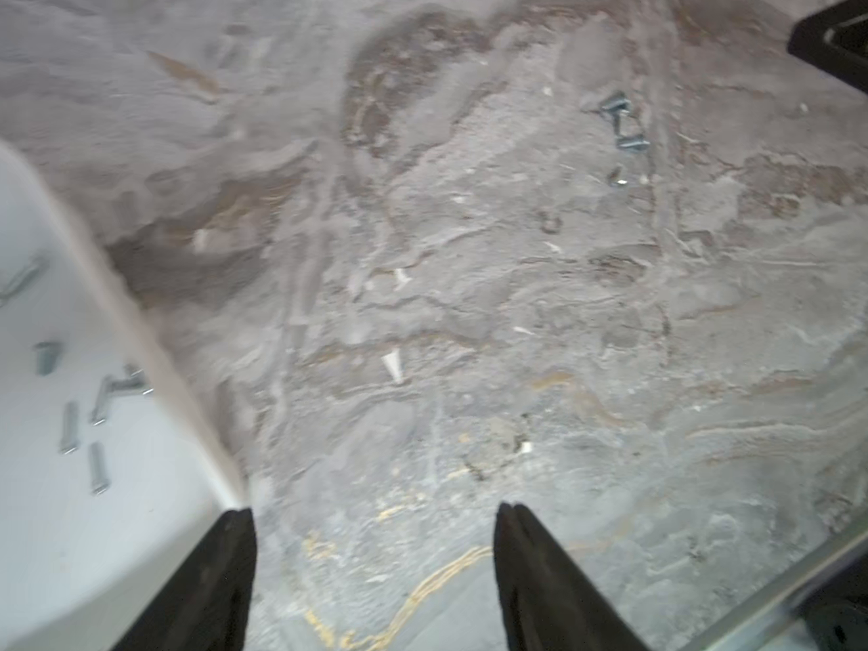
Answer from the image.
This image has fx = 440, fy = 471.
Seen from the wrist camera, the tiny silvery-grey metal screw at [94, 447] is offset from the fingertips by 15 cm left.
Ignoring sideways offset, the tiny silvery-grey metal screw at [94, 447] is ahead of the fingertips along the tool axis by 10 cm.
